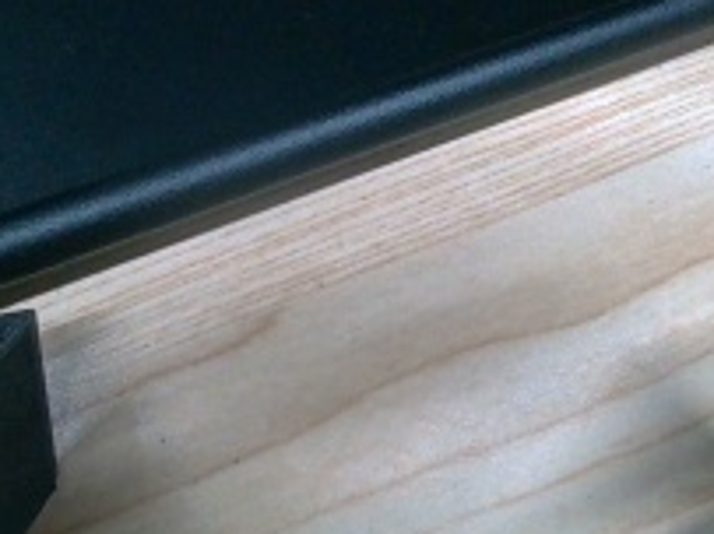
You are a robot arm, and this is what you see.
lens-to-spot at 473,68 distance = 13.9 cm
lens-to-spot at 476,497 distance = 11.9 cm
lens-to-spot at 501,286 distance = 13.5 cm
lens-to-spot at 223,310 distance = 13.1 cm
lens-to-spot at 103,12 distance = 16.0 cm
lens-to-spot at 26,486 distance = 8.7 cm
camera range to the spot at 131,377 = 12.5 cm
Euclidean distance the spot at 223,310 to the spot at 476,497 = 5.2 cm
